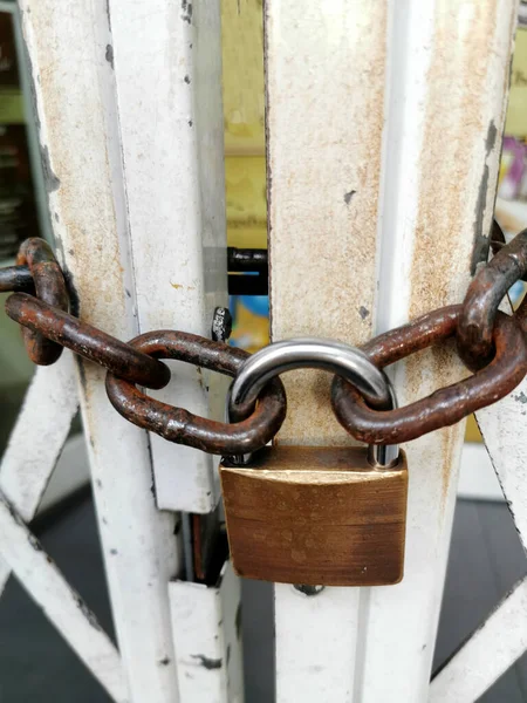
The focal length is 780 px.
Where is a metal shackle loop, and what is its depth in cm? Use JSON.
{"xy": [315, 360], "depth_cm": 20.4}
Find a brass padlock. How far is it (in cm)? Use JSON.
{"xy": [316, 490], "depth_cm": 22.2}
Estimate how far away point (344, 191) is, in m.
0.215
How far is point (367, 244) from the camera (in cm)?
22.0
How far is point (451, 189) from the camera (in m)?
0.212
